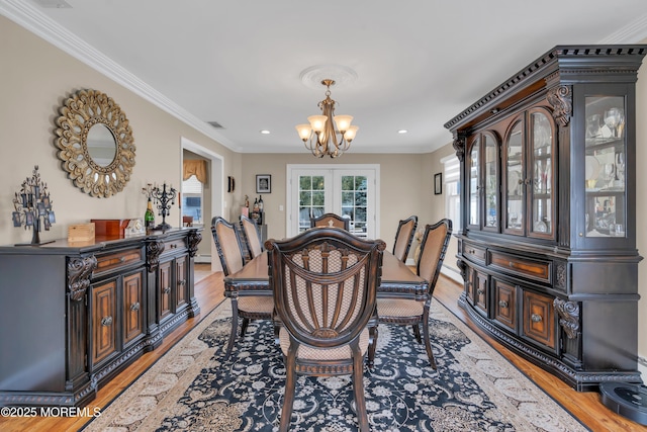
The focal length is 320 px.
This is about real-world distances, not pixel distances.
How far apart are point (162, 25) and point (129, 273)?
1.76m

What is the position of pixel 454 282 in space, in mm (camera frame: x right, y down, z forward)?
(2056, 1048, 4977)

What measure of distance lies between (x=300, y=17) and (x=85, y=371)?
257cm

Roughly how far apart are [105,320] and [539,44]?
362cm

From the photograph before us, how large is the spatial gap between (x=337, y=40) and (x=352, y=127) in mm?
916

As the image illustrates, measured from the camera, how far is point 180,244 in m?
3.19

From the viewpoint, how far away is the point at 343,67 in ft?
8.79

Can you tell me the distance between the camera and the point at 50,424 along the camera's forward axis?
1695 mm

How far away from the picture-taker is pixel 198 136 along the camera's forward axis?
4559 millimetres

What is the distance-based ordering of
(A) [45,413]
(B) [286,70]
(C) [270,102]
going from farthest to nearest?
(C) [270,102] > (B) [286,70] > (A) [45,413]

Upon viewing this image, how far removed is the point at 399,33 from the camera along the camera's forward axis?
2178 mm

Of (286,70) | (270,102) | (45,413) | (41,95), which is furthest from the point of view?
(270,102)

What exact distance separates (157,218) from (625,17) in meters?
4.21

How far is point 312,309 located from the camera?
152 centimetres

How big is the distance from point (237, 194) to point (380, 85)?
3.97 m

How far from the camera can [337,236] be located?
1381 millimetres

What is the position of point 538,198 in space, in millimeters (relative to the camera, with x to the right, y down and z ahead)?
(1664, -133, 2455)

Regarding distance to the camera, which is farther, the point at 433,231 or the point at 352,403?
the point at 433,231

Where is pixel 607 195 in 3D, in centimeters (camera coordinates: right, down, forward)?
(187, -13, 209)

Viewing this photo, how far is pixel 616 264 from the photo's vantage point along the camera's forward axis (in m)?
2.03

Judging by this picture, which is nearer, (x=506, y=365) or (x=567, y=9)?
(x=567, y=9)

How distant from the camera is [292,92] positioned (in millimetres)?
3275

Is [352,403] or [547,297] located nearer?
[352,403]
